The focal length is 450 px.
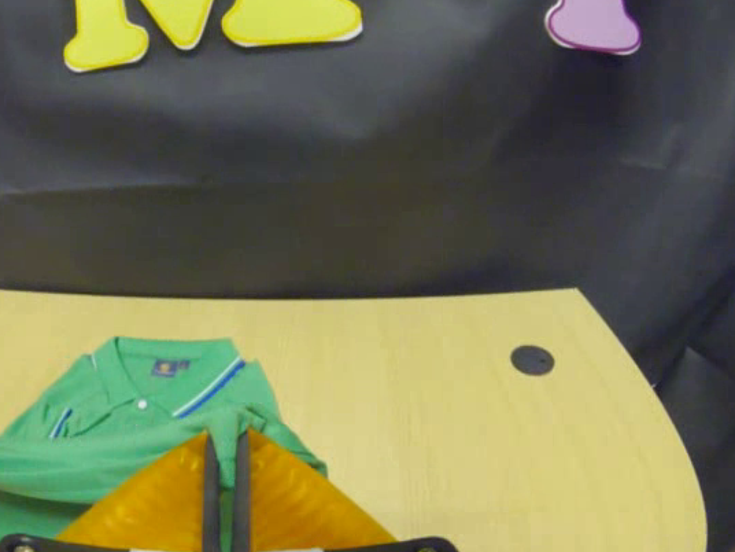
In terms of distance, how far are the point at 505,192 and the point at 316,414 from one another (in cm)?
36.5

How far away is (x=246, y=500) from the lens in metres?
0.096

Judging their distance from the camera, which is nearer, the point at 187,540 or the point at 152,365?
the point at 187,540

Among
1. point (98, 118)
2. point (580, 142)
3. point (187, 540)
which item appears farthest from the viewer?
point (580, 142)

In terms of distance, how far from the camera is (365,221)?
0.531 m

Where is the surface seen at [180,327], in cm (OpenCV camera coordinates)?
(-22.8, 7.5, 50.5)

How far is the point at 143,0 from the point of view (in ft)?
1.134

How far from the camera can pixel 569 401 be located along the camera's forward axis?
0.429 m

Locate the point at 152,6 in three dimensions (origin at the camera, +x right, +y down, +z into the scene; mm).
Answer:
(-209, -340, 353)

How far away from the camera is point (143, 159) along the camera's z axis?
1.470 feet

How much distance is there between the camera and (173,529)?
0.078 metres

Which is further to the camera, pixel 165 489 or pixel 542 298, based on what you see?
pixel 542 298

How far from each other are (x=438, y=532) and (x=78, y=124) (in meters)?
0.614

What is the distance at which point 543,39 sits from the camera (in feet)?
1.343

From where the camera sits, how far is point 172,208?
1.600ft

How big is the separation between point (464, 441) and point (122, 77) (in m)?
0.568

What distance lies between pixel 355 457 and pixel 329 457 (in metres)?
0.023
